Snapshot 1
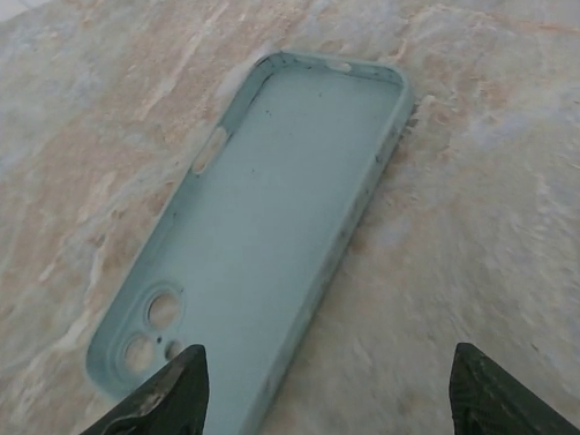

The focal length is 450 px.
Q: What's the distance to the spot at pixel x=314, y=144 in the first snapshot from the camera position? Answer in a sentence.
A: The z-distance from the camera to the spot at pixel x=314, y=144 in the first snapshot is 176 mm.
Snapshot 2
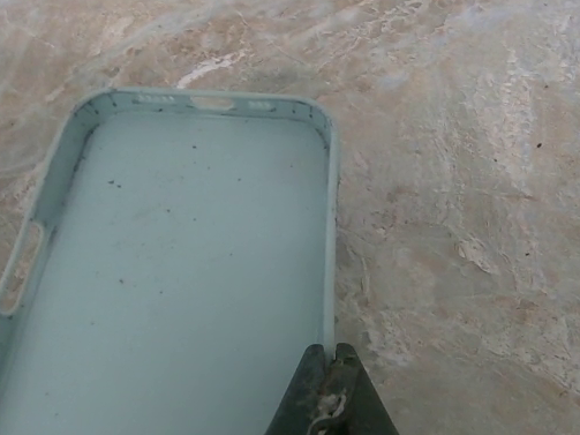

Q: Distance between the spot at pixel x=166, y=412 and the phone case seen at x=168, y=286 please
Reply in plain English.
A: Straight-line distance, the spot at pixel x=166, y=412 to the phone case seen at x=168, y=286: 28 mm.
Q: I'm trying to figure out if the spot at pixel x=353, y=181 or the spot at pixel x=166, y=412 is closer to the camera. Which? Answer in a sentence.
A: Weighing the spot at pixel x=353, y=181 against the spot at pixel x=166, y=412 for camera distance, the nearer is the spot at pixel x=166, y=412.
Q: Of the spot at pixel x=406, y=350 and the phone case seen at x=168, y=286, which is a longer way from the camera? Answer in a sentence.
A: Ranking the spot at pixel x=406, y=350 and the phone case seen at x=168, y=286 by depth, the farther comes out as the spot at pixel x=406, y=350.
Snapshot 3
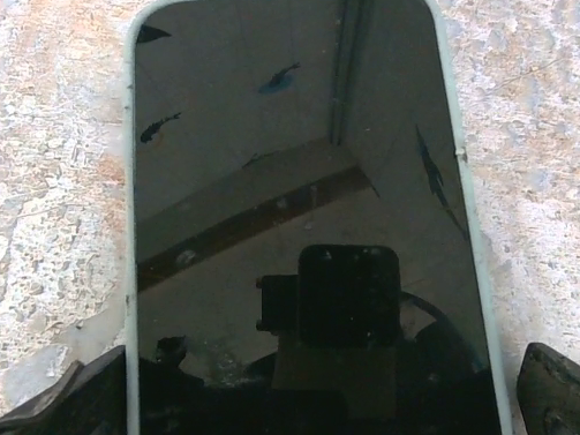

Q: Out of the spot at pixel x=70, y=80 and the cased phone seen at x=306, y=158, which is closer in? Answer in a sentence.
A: Between the spot at pixel x=70, y=80 and the cased phone seen at x=306, y=158, the one closer to the camera is the cased phone seen at x=306, y=158.
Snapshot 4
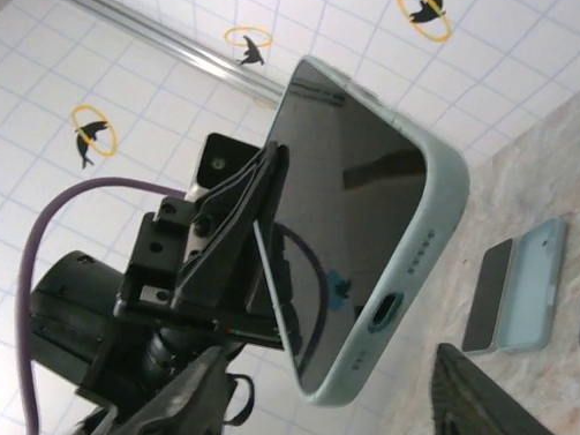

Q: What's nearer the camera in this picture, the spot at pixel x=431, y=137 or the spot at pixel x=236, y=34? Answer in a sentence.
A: Comparing how far the spot at pixel x=431, y=137 and the spot at pixel x=236, y=34 are from the camera, the nearer is the spot at pixel x=431, y=137.
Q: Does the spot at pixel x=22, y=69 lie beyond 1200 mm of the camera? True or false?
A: false
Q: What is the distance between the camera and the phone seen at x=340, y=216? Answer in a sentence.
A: The camera is separated from the phone seen at x=340, y=216 by 123 mm.
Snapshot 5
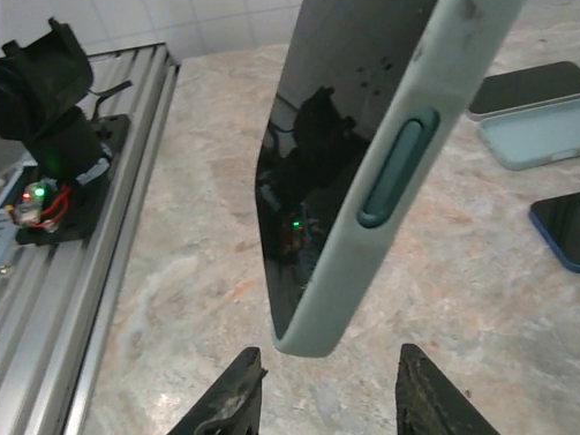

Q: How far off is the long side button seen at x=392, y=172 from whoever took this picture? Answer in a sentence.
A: The z-distance from the camera to the long side button seen at x=392, y=172 is 66 mm.
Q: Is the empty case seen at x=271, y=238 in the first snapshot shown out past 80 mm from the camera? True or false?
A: true
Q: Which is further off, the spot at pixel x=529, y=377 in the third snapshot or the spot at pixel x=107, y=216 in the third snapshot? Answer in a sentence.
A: Comparing the spot at pixel x=107, y=216 in the third snapshot and the spot at pixel x=529, y=377 in the third snapshot, the more distant object is the spot at pixel x=107, y=216 in the third snapshot.
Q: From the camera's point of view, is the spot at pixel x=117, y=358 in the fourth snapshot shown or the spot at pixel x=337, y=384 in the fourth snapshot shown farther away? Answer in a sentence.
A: Of the spot at pixel x=337, y=384 in the fourth snapshot shown and the spot at pixel x=117, y=358 in the fourth snapshot shown, the one with the larger depth is the spot at pixel x=117, y=358 in the fourth snapshot shown.
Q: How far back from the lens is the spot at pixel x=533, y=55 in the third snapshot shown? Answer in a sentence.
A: The camera is separated from the spot at pixel x=533, y=55 in the third snapshot shown by 106 mm.
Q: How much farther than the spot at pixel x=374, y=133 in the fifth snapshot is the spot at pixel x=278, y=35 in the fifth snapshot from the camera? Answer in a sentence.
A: Along the depth axis, the spot at pixel x=278, y=35 in the fifth snapshot lies beyond the spot at pixel x=374, y=133 in the fifth snapshot by 648 mm.
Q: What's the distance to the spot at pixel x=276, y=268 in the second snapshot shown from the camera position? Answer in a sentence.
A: Seen from the camera, the spot at pixel x=276, y=268 in the second snapshot shown lies at a depth of 111 mm.
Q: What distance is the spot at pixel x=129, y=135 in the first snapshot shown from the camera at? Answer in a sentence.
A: Relative to the camera, the spot at pixel x=129, y=135 in the first snapshot shown sits at a depth of 231 mm.
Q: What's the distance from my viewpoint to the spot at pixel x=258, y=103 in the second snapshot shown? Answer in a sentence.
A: The camera's distance to the spot at pixel x=258, y=103 in the second snapshot shown comes out to 130 mm.
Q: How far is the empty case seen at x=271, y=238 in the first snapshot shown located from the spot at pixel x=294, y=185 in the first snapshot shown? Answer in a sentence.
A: The empty case seen at x=271, y=238 in the first snapshot shown and the spot at pixel x=294, y=185 in the first snapshot shown are 22 mm apart.
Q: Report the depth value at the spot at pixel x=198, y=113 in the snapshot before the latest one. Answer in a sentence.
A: As far as I can tell, the spot at pixel x=198, y=113 in the snapshot before the latest one is 886 mm from the camera.
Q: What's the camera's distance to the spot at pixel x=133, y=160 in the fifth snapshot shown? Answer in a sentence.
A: In camera coordinates, the spot at pixel x=133, y=160 in the fifth snapshot shown has a depth of 497 mm.
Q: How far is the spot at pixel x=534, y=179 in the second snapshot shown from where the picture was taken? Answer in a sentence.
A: The camera sees the spot at pixel x=534, y=179 in the second snapshot shown at a depth of 150 mm.
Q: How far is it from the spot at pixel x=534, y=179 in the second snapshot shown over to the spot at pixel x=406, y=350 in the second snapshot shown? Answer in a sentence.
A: Taking depth into account, the spot at pixel x=534, y=179 in the second snapshot shown and the spot at pixel x=406, y=350 in the second snapshot shown are 74 mm apart.
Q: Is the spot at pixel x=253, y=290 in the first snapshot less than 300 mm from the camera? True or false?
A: true
